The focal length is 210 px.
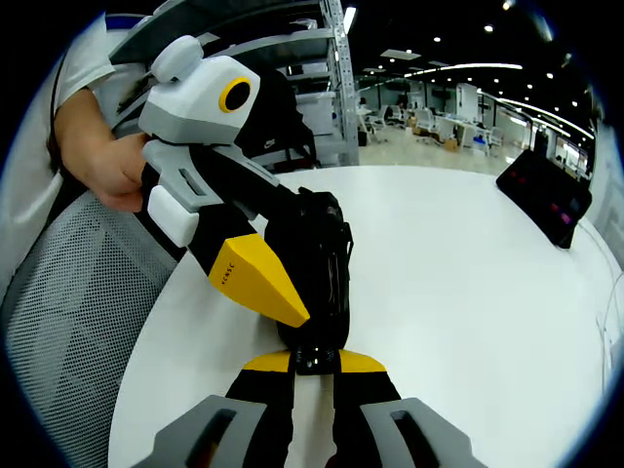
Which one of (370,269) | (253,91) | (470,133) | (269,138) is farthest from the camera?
(470,133)

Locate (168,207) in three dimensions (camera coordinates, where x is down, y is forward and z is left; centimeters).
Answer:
(-1.9, 7.9, 7.0)

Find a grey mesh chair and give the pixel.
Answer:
(68, 323)

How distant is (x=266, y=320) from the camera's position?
165 millimetres

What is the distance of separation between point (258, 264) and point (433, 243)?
0.20 m

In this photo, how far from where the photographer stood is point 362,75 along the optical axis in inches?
154.74

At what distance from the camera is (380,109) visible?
14.402 ft

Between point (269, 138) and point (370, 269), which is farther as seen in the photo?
point (269, 138)

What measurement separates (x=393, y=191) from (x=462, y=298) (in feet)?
0.73

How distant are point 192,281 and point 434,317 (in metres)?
0.25

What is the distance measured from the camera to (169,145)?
0.09m

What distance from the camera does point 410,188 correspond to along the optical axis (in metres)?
0.32

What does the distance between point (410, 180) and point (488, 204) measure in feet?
0.52

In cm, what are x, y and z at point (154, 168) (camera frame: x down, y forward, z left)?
(-4.3, 8.1, 8.7)

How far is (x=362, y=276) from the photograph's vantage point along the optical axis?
0.626 feet

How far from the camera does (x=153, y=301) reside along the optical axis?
204mm

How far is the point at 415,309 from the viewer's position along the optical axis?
15.2cm

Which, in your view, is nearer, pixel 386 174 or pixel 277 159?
pixel 386 174
